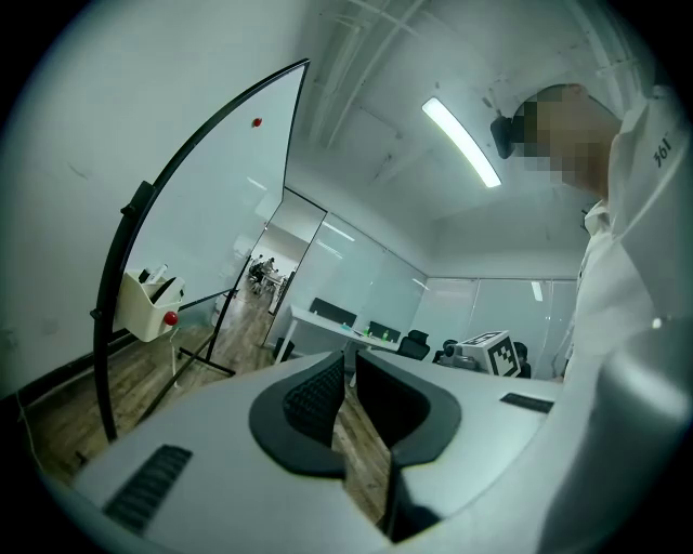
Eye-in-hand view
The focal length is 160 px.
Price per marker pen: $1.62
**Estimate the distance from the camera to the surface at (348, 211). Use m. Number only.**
2.75

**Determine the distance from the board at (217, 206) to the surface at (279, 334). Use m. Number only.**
2.28

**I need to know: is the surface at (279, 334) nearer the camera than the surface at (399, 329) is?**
yes

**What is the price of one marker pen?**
$1.62

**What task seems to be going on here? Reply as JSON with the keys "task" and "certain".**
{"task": "unclear; the gripper is over a white table with nothing held in its jaws", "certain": false}

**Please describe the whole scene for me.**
This is a fisheye view of an office-like room with white walls, a wood-look floor and a long ceiling light. A whiteboard on a black-framed stand is on the left, with desks and black chairs further back. A person in a white top stands on the right, with their face pixelated, and dark gripper jaws are in front near a white table.

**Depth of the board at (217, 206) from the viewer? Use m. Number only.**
0.44

